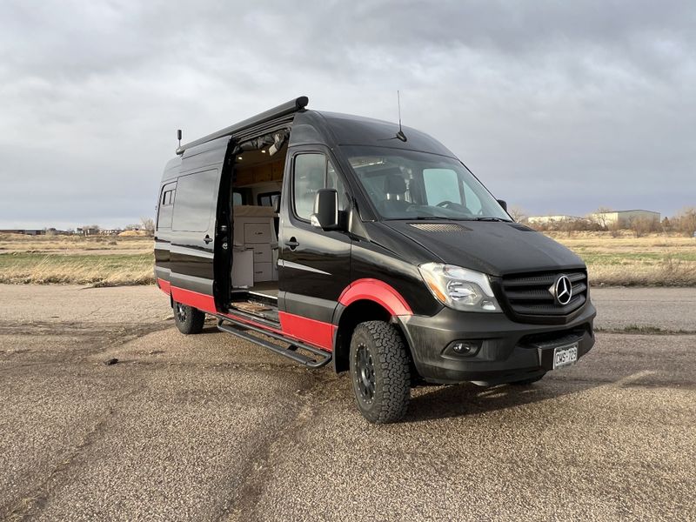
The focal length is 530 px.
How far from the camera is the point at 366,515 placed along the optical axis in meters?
2.81

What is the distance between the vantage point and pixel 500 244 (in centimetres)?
405

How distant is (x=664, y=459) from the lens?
341 centimetres

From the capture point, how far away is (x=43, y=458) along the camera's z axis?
140 inches

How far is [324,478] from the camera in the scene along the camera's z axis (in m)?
3.23

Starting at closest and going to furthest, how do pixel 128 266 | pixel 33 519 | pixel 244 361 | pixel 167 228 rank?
pixel 33 519, pixel 244 361, pixel 167 228, pixel 128 266

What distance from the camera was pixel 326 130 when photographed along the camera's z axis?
16.1ft

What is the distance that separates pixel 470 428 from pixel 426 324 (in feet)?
3.17

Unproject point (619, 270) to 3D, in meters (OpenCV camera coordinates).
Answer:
(7.80, 0.26, 15.15)

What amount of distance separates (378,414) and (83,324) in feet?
23.1

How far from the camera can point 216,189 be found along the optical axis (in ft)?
21.7

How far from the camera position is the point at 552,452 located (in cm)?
355

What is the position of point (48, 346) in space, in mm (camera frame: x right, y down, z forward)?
(-4089, 1169, 7199)

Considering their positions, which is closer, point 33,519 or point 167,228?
point 33,519

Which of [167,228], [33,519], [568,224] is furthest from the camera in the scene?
[568,224]

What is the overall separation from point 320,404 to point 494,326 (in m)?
1.82

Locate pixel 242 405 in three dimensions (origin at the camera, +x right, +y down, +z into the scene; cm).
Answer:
(-92, 126, 461)

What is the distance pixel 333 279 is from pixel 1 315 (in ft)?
28.7

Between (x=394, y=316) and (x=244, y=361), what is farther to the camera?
(x=244, y=361)

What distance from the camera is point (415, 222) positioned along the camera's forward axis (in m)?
4.30

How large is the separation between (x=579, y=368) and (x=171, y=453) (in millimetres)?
4222

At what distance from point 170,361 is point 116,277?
1209 cm

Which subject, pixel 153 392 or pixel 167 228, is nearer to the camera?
pixel 153 392
